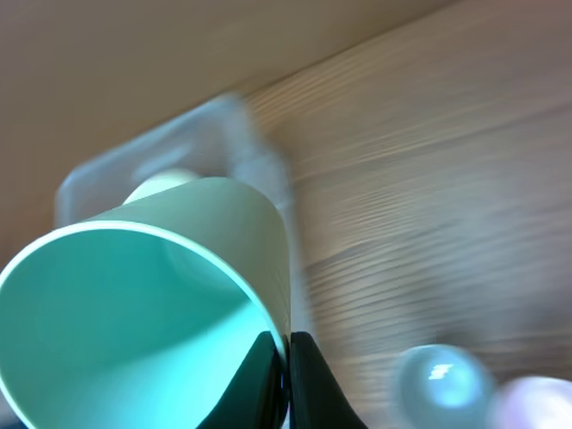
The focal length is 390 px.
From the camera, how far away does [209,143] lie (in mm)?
451

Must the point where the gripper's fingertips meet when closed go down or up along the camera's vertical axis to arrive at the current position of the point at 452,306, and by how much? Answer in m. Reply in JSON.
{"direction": "down", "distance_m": 0.058}

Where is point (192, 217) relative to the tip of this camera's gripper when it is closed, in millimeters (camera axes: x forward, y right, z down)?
(4, -22, -34)

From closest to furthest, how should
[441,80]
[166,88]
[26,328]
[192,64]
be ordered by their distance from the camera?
[26,328] → [441,80] → [192,64] → [166,88]

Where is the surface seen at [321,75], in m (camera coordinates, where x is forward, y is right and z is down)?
(0.514, 0.047, -0.185)

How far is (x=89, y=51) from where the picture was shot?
1.421 feet

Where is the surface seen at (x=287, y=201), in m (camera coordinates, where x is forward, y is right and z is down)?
(0.498, 0.002, -0.016)

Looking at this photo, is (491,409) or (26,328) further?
(491,409)

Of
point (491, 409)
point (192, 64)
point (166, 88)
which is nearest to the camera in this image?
point (491, 409)

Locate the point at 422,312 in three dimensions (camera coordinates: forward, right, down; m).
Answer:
(0.400, 0.141, 0.101)

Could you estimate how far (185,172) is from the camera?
1.576 ft

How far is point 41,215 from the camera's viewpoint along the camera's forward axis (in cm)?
74.3

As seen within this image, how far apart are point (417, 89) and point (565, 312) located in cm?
27.3

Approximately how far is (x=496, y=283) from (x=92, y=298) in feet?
1.212

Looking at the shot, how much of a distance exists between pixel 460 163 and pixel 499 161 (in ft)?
0.121

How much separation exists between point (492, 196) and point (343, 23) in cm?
26.2

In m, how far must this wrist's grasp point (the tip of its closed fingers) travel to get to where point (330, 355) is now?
0.363

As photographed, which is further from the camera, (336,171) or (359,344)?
(336,171)

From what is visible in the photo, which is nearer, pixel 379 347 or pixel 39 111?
pixel 379 347

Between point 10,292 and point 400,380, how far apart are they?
1.264 ft

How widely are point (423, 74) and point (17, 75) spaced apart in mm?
477

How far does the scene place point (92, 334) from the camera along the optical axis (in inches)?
4.74

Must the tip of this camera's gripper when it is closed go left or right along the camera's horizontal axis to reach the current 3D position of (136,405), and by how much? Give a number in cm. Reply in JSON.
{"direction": "left", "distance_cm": 4.4}

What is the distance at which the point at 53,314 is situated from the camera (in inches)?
4.24

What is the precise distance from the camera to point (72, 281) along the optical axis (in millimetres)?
113

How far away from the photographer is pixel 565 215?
36.2 centimetres

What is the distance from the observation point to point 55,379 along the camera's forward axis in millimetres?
105
